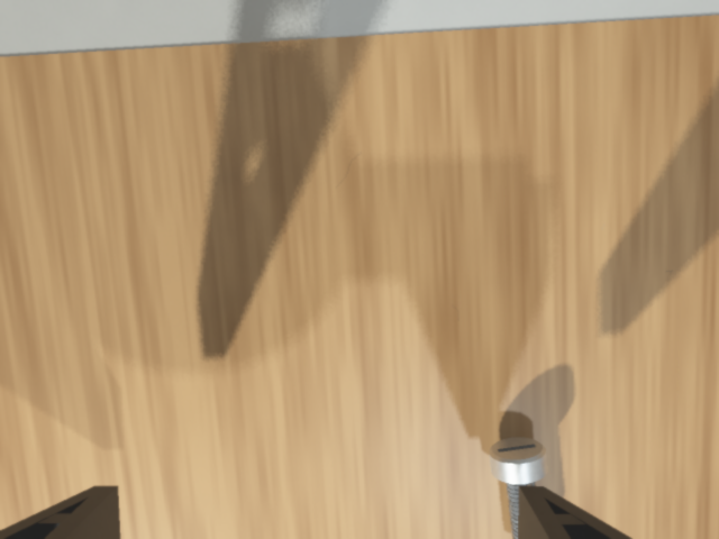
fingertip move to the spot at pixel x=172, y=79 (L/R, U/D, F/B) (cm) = 2.9 to the left, 8.1 up, 1.6 forward
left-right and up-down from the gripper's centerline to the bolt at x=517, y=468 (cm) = 3.8 to the right, 0.5 up
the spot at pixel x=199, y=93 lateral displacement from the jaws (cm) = 2.4 to the left
